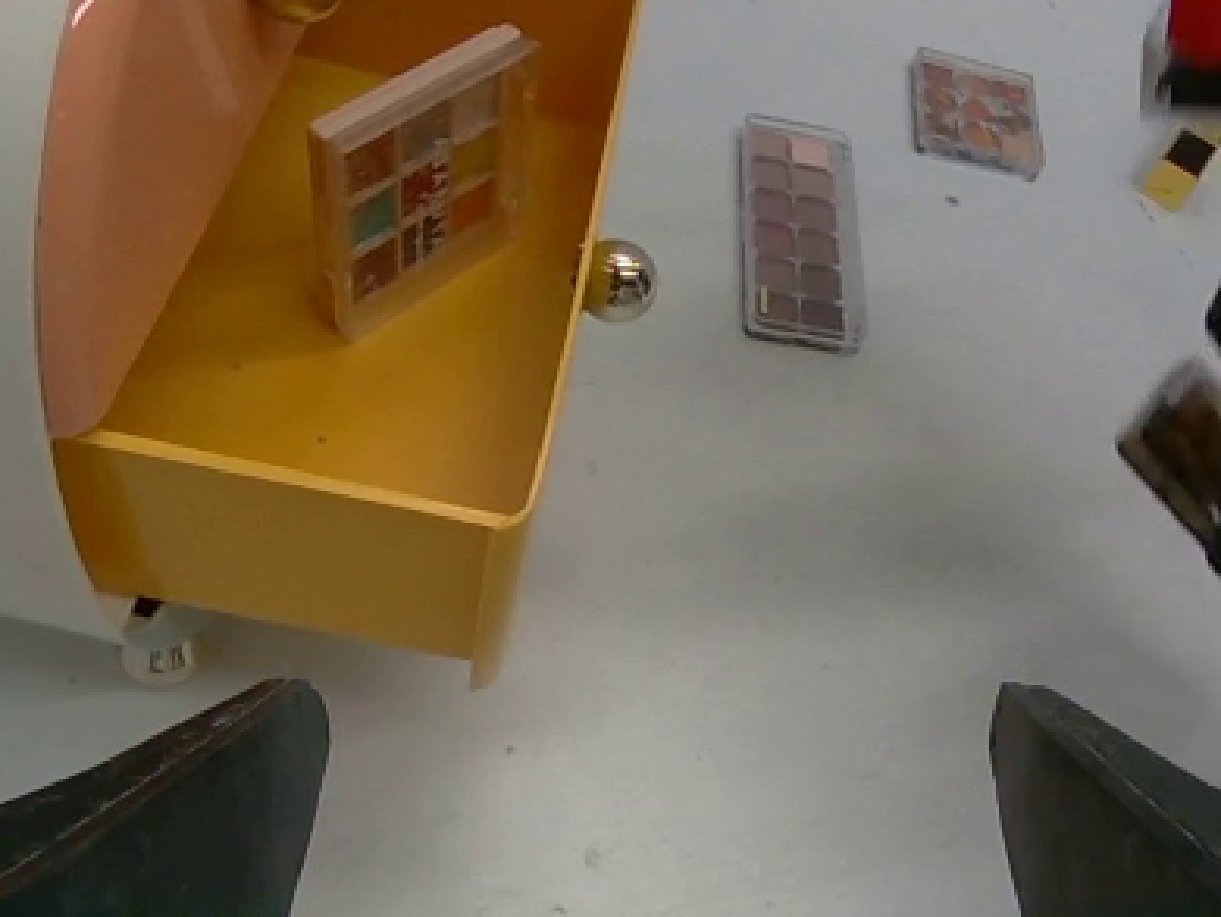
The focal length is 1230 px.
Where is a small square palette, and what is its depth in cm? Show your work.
Pixel: (978, 107)
Opposite edges: (911, 98), (1042, 130)
Size in the image = sqrt((1042 - 911)^2 + (130 - 98)^2) = 135 px
Actual size ≈ 7.2 cm
Distance from the camera = focal length * actual size / size in the image = 1230 * 7.2 / 135 = 65.6 cm
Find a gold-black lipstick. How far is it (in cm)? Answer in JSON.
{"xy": [1184, 161], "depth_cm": 62.8}
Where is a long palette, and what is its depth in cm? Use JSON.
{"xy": [803, 233], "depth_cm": 55.6}
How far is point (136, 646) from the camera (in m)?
0.377
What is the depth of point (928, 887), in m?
0.419
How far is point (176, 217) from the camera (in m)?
0.252
